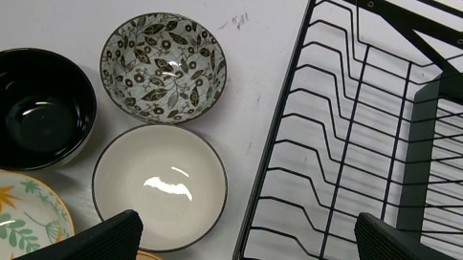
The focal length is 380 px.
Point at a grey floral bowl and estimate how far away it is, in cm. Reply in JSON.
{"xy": [162, 62], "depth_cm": 40.4}
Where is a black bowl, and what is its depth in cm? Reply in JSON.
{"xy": [26, 100], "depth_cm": 35.6}
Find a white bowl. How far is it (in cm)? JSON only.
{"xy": [160, 171], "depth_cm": 36.7}
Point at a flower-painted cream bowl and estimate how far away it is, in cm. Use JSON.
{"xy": [11, 215], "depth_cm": 33.9}
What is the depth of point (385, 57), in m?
0.481
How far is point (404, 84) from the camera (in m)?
0.477
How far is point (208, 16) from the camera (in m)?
0.445
